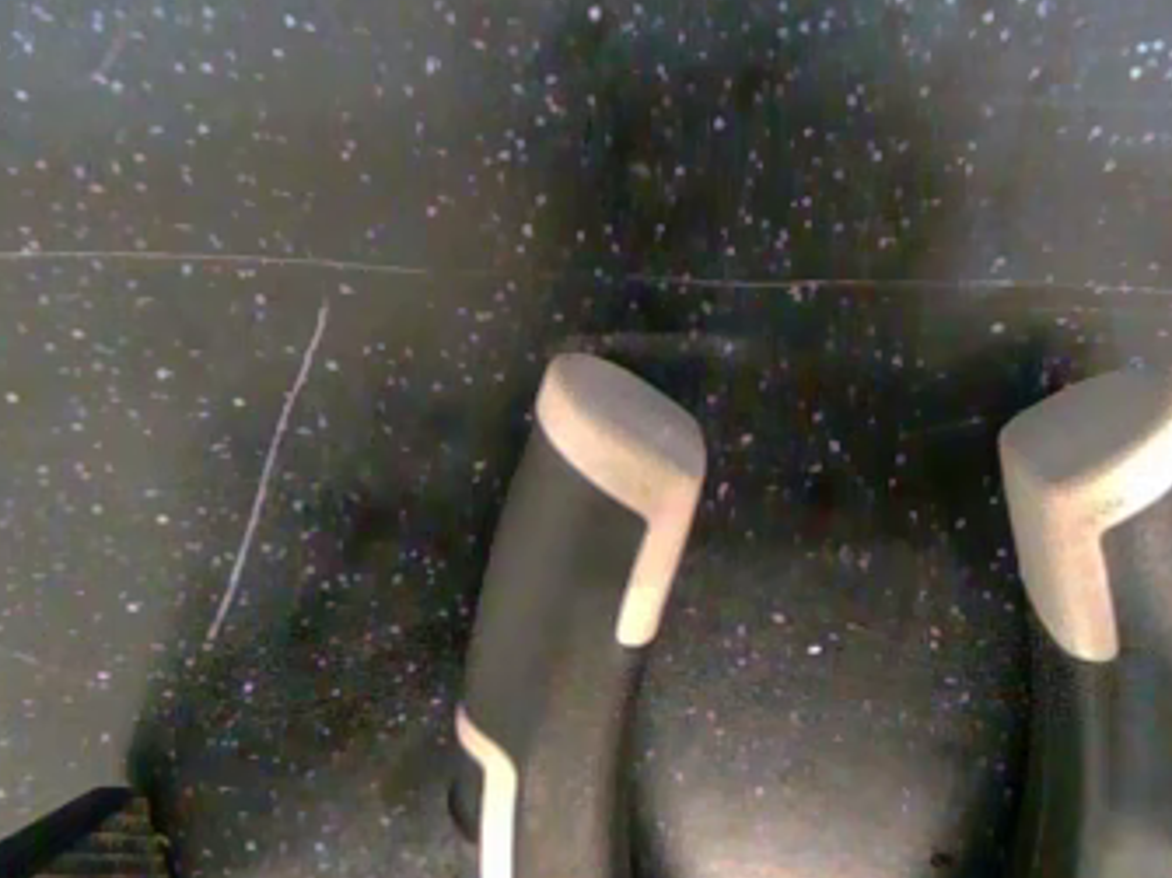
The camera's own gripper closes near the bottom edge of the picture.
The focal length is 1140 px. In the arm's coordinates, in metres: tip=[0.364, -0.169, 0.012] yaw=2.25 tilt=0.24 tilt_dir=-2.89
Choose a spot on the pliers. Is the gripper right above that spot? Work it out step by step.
Pliers: pixel (586, 676)
Going straight down, the gripper lands at: (684, 847)
Gap right in the picture ≈ -0.007 m
Gap up in the picture ≈ 0.023 m
Picture right, in the arm's axes = (cos(yaw), sin(yaw)) = (cos(2.25), sin(2.25)) = (-0.628, 0.778)
Picture up, in the arm's axes = (-sin(yaw), cos(yaw)) = (-0.778, -0.628)
Move = gap right * picture right + gap up * picture up = -0.007 * (-0.628, 0.778) + 0.023 * (-0.778, -0.628) = (-0.013, -0.020) m
Goal = tip + move = (0.364, -0.169) + (-0.013, -0.020) = (0.351, -0.189) m
Length of the move = sqrt((-0.013)^2 + (-0.020)^2) = 0.024 m
Lined up (within 0.02 m)? 0.024 >= 0.02, so no
